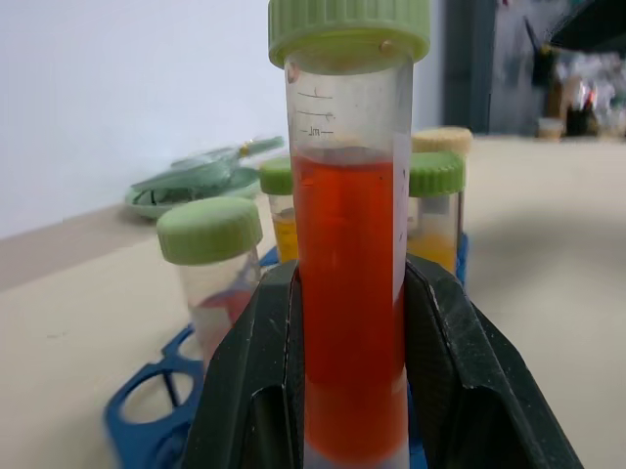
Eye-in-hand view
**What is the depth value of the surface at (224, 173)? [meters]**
0.552

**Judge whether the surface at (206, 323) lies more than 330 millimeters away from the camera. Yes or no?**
no

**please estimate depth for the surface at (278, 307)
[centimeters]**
7.3

